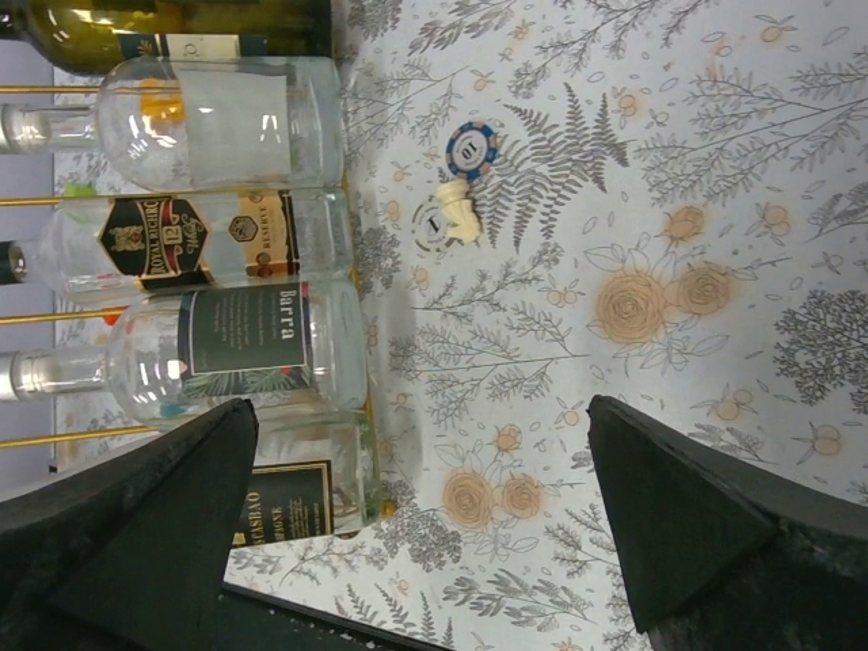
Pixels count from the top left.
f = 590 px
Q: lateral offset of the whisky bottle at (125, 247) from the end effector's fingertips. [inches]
My estimate is 7.7 in to the left.

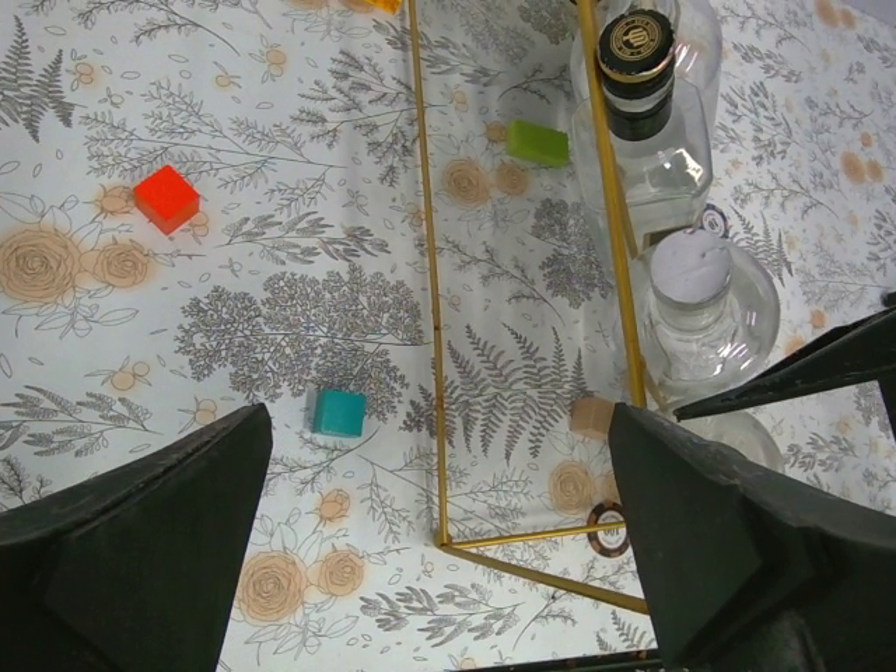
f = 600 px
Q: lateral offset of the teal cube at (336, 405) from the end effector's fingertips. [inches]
My estimate is 2.5 in to the left.

